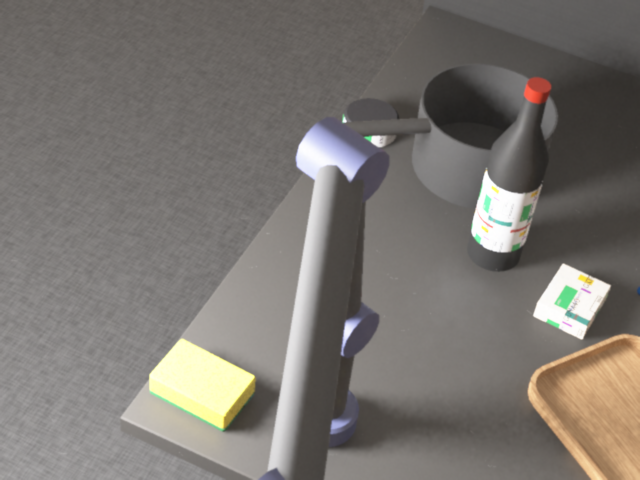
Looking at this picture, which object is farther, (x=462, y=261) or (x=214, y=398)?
(x=462, y=261)

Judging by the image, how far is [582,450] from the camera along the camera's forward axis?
1530 millimetres

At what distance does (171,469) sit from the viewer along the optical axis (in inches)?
92.65

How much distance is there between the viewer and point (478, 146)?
193.2 centimetres

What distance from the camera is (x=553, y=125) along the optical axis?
182.6 centimetres

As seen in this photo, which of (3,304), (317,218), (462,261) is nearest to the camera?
(317,218)

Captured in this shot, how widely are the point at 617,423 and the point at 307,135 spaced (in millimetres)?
640

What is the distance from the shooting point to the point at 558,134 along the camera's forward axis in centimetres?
197.6

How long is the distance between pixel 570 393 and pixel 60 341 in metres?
1.258

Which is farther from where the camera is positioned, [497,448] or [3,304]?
[3,304]

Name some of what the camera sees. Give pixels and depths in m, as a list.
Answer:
- pot [467, 118]: 1.965 m
- sponge [202, 385]: 1.526 m

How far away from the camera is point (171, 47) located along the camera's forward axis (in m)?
3.248

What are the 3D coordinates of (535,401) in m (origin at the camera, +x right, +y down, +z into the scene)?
(0.272, 0.204, 1.586)

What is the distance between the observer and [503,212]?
65.93 inches

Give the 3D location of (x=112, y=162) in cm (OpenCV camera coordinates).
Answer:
(-48.2, -18.0, 292.5)

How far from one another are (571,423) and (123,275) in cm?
133.6

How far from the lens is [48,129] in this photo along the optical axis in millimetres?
2985

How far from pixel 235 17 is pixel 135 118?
0.493 metres
